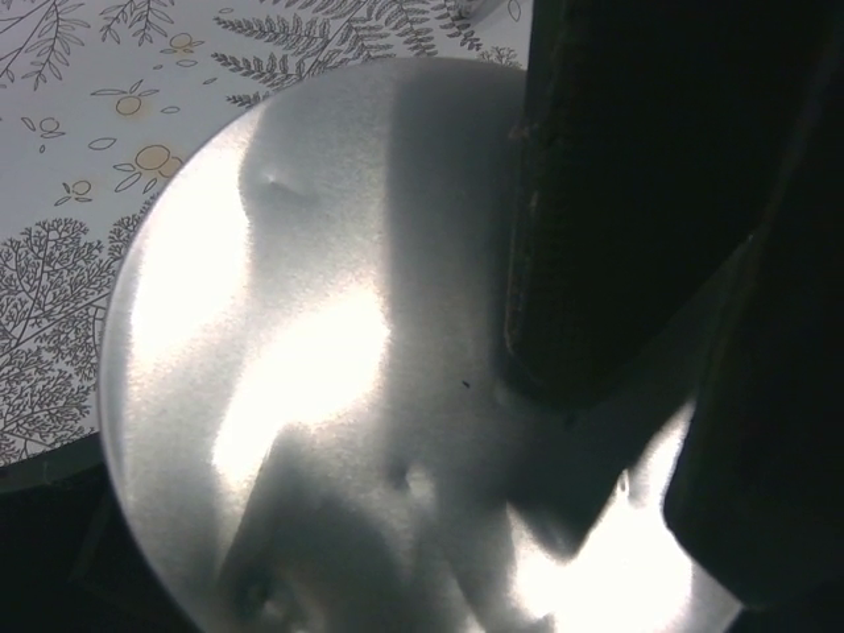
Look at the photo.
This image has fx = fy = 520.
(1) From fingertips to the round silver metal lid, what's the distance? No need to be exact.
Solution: My estimate: 0.10 metres.
